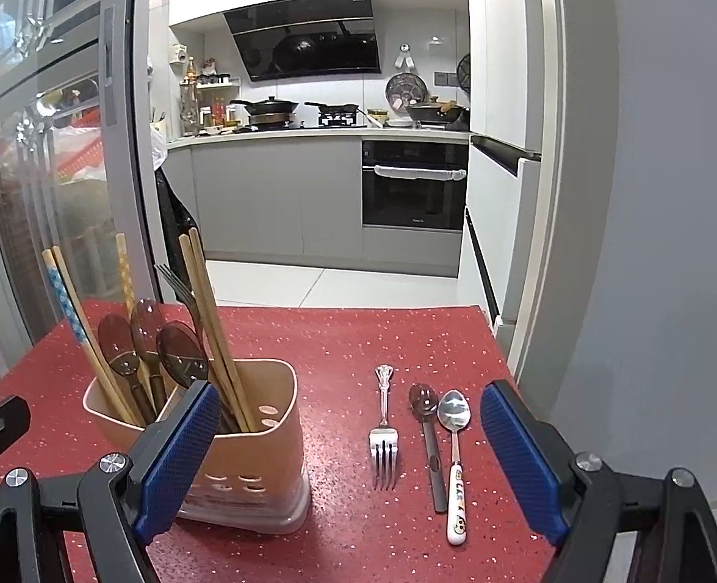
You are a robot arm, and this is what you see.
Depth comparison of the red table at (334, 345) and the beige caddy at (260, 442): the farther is the red table.
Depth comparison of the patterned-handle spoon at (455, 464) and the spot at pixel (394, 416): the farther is the spot at pixel (394, 416).
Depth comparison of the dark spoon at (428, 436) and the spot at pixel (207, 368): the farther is the dark spoon at (428, 436).
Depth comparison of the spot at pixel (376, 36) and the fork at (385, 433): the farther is the spot at pixel (376, 36).
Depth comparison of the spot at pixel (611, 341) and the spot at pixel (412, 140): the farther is the spot at pixel (412, 140).
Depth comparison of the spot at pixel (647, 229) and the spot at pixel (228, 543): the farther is the spot at pixel (647, 229).
